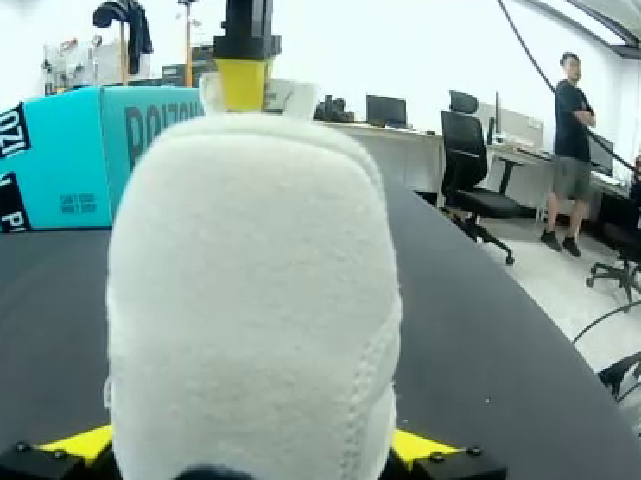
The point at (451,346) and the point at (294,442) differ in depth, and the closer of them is the point at (294,442).
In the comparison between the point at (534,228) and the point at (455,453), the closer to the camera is the point at (455,453).
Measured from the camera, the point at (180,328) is 2in away.
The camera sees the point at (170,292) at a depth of 2in.
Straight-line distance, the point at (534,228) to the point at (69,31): 196in.
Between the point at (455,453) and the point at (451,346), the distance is 6in.
